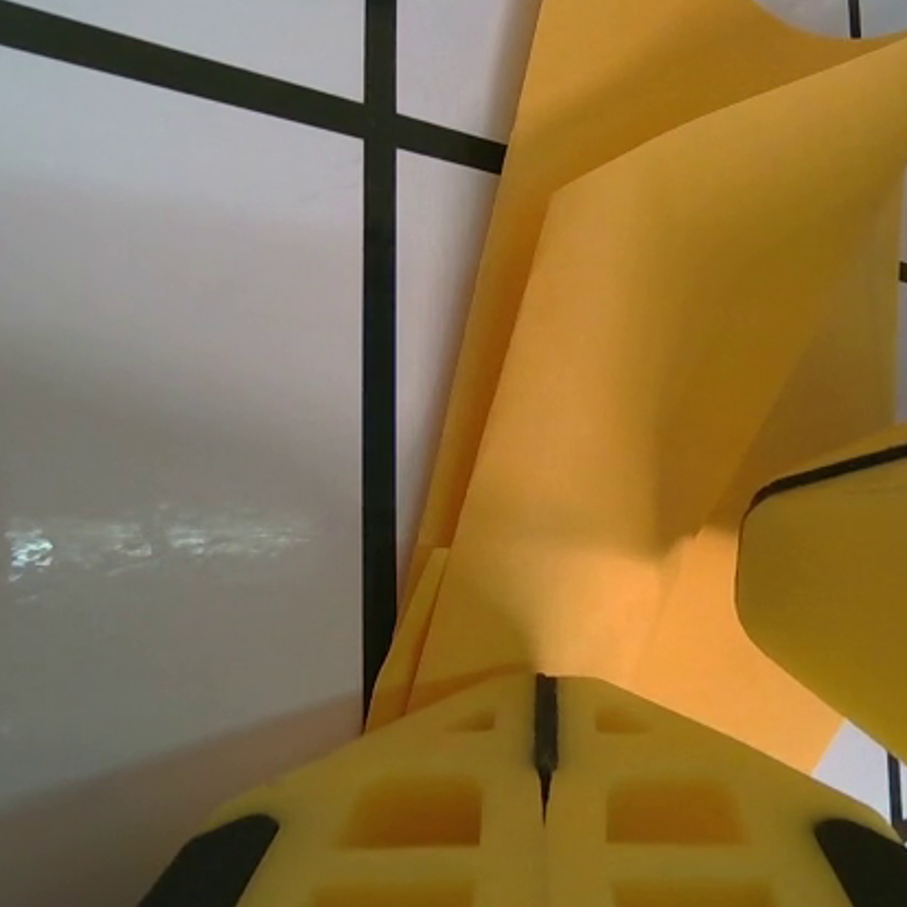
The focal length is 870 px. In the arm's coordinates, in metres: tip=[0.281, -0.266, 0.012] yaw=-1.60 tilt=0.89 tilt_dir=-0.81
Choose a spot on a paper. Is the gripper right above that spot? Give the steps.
Paper: at (669, 314)
Where the gripper would land: (511, 712)
Error right in the picture ≈ 0.022 m
Error up in the picture ≈ 0.049 m
Picture right, in the arm's axes = (cos(yaw), sin(yaw)) = (cos(-1.60), sin(-1.60)) = (-0.029, -1.000)
Picture up, in the arm's axes = (-sin(yaw), cos(yaw)) = (1.000, -0.029)
Move = error right · picture right + error up · picture up = 0.022 · (-0.029, -1.000) + 0.049 · (1.000, -0.029) = (0.048, -0.023) m
Goal = tip + move = (0.281, -0.266) + (0.048, -0.023) = (0.329, -0.289) m
Length of the move = √(0.048² + (-0.023)²) = 0.053 m
Lined up (within 0.02 m)? 0.053 ≥ 0.02, so no
